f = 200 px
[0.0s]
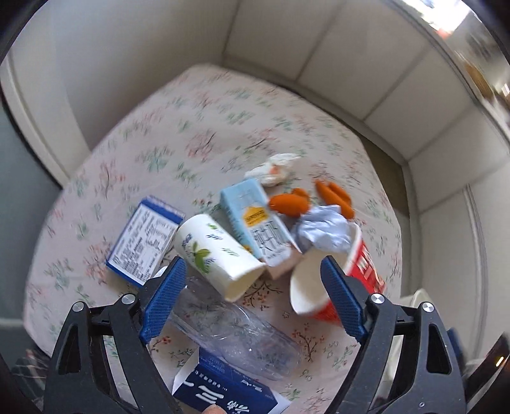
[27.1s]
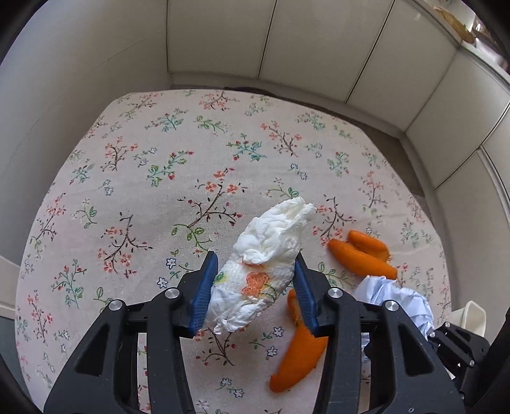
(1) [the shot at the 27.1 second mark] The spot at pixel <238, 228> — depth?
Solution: 168 mm.
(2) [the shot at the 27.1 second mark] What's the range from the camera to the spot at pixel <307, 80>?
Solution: The depth is 668 mm.
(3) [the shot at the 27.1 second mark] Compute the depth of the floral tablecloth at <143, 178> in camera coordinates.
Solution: The depth is 171 mm.
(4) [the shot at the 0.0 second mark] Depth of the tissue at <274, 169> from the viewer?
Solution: That's 272 mm.
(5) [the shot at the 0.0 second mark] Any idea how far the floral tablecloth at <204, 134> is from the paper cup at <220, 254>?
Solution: That's roughly 209 mm.
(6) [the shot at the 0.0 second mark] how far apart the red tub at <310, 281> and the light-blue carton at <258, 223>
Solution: They're about 93 mm apart.
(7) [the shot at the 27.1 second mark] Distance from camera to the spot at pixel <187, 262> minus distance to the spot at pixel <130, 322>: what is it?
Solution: 90 mm more distance.
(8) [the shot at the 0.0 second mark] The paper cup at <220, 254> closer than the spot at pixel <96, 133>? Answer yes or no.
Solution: Yes.
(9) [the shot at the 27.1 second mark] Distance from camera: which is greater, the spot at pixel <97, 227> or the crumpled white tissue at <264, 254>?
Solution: Farther: the spot at pixel <97, 227>
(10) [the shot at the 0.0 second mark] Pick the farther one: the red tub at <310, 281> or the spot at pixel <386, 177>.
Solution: The more distant is the spot at pixel <386, 177>.
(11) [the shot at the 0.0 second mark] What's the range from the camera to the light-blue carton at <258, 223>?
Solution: The depth is 227 mm.
